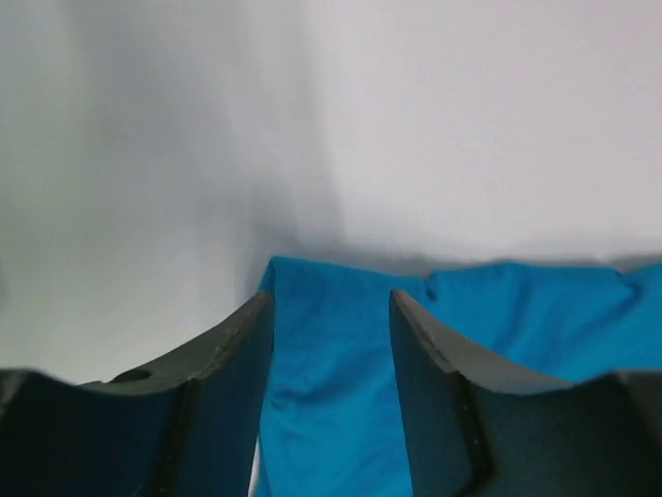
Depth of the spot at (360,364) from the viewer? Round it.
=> Approximately 20 cm
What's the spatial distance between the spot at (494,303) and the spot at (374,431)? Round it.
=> Approximately 10 cm
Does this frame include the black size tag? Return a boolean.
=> False
